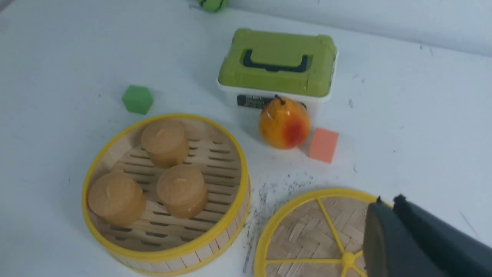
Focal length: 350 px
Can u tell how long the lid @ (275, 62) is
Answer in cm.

17.8 centimetres.

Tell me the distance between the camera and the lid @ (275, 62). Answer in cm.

57.3 centimetres.

